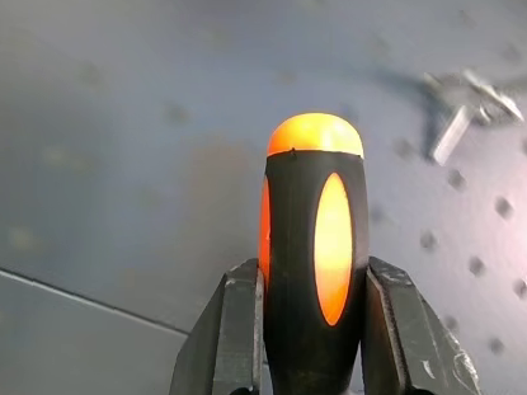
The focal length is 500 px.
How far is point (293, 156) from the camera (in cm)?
11.4
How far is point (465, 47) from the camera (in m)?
0.182
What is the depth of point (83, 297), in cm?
15.2
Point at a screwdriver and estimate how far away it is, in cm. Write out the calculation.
Location: (311, 257)
Endpoints: (264, 285), (363, 285)
Size in the image = 363 - 264 = 99 px
Real size ~ 2.3 cm
Depth = focal length * real size / size in the image = 500 * 2.3 / 99 = 11.6 cm
